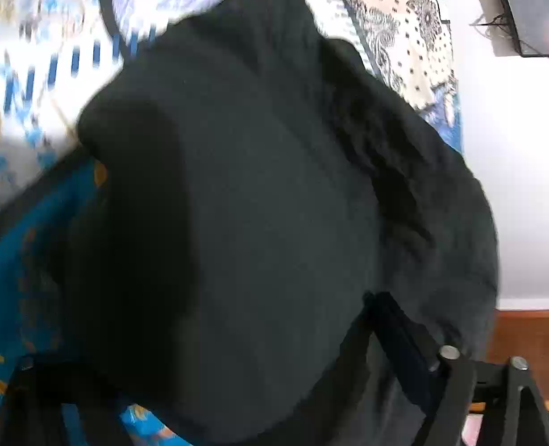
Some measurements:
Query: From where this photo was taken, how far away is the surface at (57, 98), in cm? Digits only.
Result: 7.1
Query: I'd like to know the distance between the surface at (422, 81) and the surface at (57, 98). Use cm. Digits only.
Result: 37.3
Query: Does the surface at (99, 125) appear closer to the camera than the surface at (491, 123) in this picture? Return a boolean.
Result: True
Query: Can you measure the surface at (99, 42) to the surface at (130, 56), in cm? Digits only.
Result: 1.7
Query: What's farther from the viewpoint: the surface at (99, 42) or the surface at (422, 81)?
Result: surface at (422, 81)
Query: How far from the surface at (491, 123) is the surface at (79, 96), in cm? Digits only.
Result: 127.6
